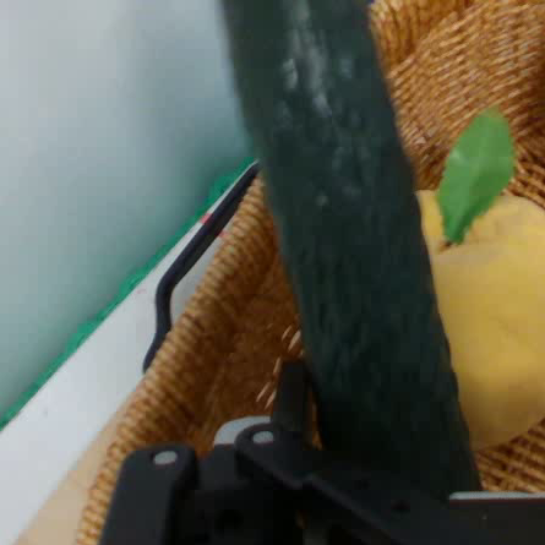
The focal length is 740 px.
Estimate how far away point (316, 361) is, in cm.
16.3
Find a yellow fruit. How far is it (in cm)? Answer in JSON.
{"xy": [511, 282], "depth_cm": 19.7}
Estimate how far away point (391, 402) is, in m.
0.158
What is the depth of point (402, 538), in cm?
9.9
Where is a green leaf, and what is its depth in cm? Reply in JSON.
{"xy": [480, 162], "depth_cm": 20.9}
